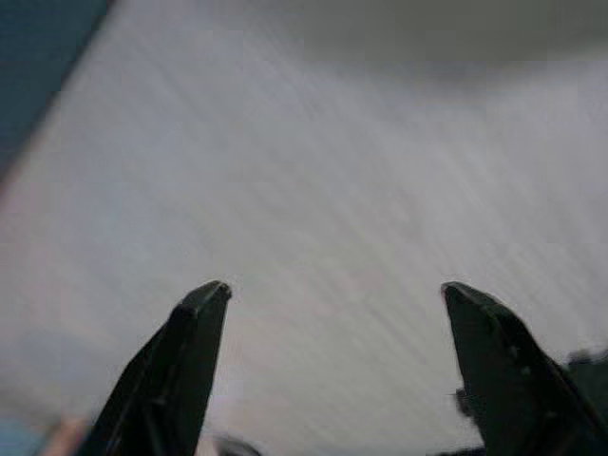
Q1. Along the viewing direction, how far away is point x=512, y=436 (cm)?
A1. 7.6

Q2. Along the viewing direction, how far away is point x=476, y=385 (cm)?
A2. 9.3

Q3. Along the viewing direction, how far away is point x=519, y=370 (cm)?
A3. 7.6

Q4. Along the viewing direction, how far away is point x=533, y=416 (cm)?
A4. 7.0

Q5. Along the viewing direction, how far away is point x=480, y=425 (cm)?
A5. 9.0

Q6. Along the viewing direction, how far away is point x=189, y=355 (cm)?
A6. 8.0

